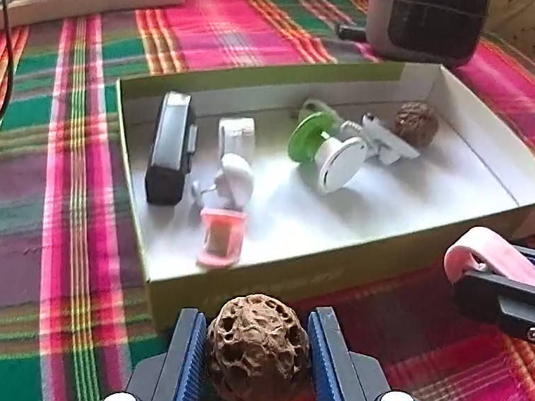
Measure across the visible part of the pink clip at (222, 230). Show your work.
Actual size ≈ 2.3 cm
Endpoints: (219, 267), (224, 209)
Apparent size = sqrt((224 - 219)^2 + (267 - 209)^2) = 58 px
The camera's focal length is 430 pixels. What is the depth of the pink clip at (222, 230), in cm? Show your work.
Depth = focal length * actual size / apparent size = 430 * 2.3 / 58 = 17.1 cm
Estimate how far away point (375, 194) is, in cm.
24.3
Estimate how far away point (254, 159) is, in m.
0.251
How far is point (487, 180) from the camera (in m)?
0.267
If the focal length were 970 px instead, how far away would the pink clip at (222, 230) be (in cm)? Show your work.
Depth = focal length * actual size / apparent size = 970 * 2.3 / 58 = 38.5 cm
